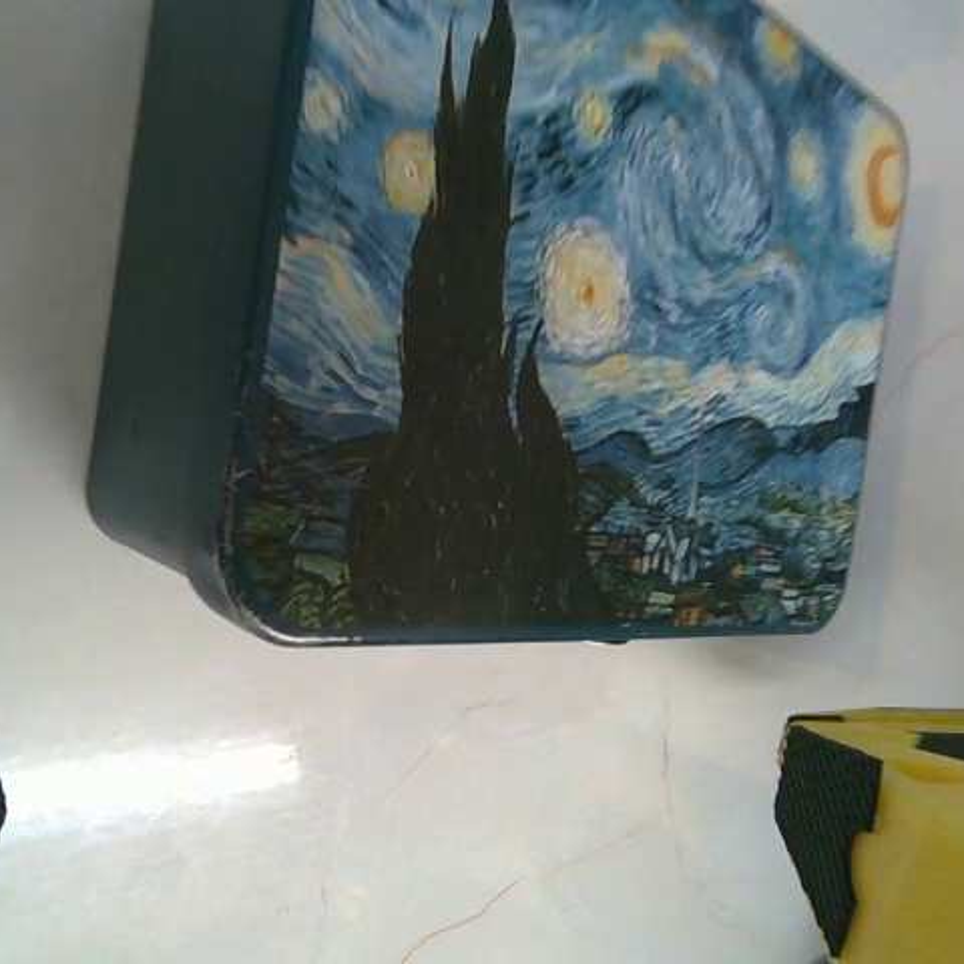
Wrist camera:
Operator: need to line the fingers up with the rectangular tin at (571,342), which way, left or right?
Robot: Right
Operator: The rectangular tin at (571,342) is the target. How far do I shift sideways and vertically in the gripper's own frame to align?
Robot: Right by 3.2 centimeters, up by 3.3 centimeters
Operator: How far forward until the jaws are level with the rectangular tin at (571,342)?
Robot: ~6.3 centimeters
